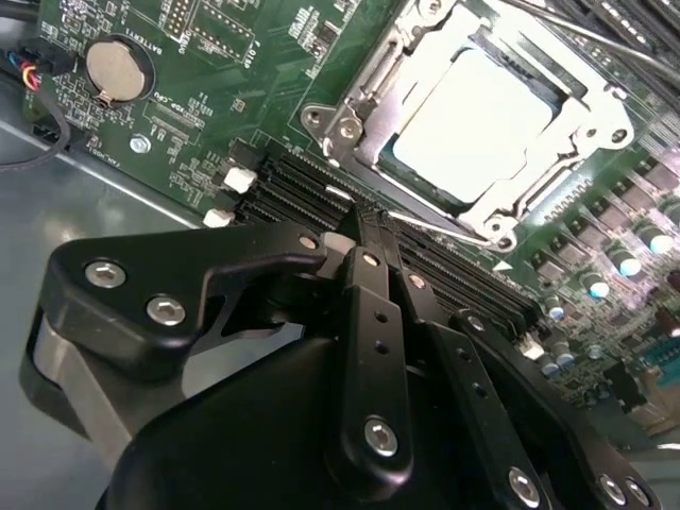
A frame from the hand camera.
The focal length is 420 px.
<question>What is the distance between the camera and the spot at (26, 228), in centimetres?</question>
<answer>~14.5 cm.</answer>
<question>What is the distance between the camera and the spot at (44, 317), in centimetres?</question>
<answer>~7.0 cm.</answer>
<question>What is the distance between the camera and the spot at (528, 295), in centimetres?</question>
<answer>~19.3 cm.</answer>
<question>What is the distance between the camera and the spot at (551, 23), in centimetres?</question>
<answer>~13.0 cm.</answer>
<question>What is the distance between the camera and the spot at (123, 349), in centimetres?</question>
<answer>~6.6 cm.</answer>
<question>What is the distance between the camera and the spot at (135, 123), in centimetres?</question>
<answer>~16.0 cm.</answer>
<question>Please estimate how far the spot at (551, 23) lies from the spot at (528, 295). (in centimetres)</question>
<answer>~11.3 cm.</answer>
